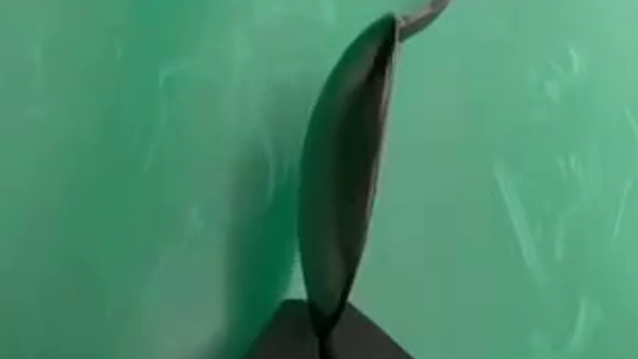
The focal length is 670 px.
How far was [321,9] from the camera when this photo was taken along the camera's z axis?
0.449ft

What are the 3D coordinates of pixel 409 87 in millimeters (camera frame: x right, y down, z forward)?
(17, -18, 137)

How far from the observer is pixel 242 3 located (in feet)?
0.430

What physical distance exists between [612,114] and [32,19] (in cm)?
12.0

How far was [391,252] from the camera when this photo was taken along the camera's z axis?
121 millimetres

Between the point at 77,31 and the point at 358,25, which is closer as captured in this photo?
the point at 77,31

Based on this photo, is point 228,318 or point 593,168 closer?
point 228,318

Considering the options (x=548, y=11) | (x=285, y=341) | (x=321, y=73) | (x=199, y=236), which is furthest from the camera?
(x=548, y=11)

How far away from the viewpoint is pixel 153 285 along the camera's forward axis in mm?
103

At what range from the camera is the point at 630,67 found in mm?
161

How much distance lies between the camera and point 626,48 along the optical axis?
163 mm

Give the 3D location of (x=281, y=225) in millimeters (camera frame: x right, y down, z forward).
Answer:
(-7, 8, 116)

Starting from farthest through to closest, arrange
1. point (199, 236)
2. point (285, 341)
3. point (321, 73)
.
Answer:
point (321, 73) > point (199, 236) > point (285, 341)

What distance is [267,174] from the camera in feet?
0.389

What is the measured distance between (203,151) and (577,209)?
7.5cm

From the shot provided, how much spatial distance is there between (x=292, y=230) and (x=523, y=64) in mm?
66

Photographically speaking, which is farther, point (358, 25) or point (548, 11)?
point (548, 11)

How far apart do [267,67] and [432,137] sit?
35 millimetres

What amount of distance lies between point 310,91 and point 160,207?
38 millimetres

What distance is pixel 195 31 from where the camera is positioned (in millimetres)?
125

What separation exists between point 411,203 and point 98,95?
0.059m

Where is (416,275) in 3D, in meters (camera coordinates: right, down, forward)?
(0.017, 0.017, 0.121)

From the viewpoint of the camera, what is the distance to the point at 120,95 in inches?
4.50
